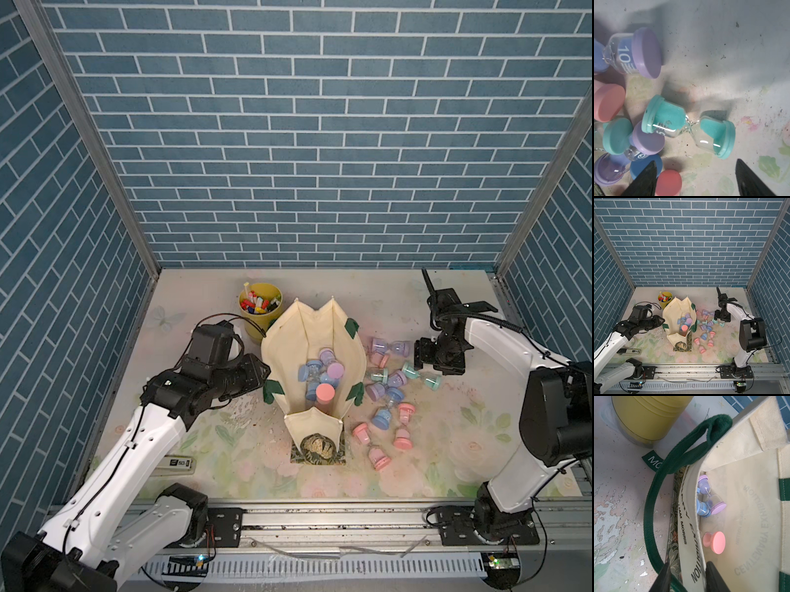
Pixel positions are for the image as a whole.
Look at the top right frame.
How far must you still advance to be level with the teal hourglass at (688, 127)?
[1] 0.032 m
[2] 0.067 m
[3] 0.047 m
[2]

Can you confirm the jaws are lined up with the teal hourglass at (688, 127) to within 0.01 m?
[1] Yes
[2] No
[2]

